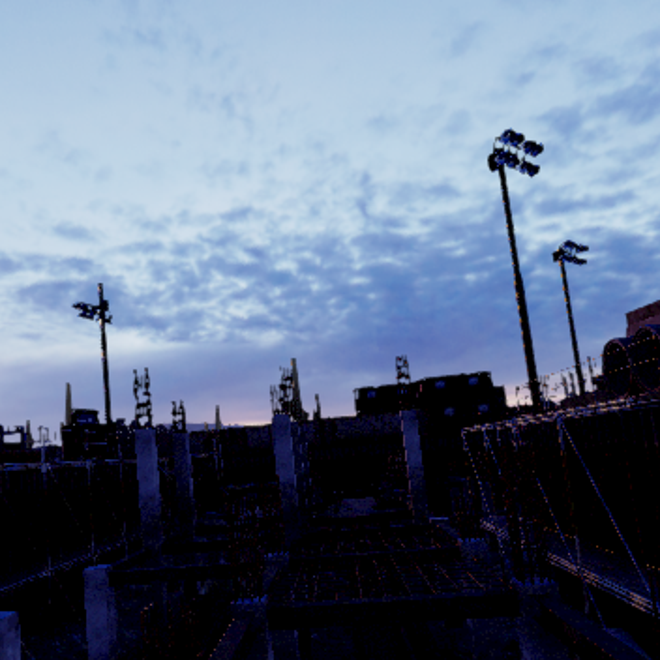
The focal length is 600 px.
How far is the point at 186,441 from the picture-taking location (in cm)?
2565

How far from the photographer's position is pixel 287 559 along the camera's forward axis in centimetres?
1509

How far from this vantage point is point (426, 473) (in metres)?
49.3

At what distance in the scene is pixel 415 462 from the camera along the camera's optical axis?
25.3 m

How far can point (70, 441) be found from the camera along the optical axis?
1512 inches

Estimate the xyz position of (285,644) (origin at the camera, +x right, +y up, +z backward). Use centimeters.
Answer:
(-117, -811, -1464)

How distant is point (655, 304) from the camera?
73.9 feet

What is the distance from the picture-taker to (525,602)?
1022 centimetres

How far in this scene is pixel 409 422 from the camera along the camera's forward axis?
25.7m

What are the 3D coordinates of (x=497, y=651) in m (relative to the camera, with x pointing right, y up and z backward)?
(4.03, -7.95, -14.63)

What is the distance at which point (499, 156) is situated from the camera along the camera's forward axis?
2597 cm
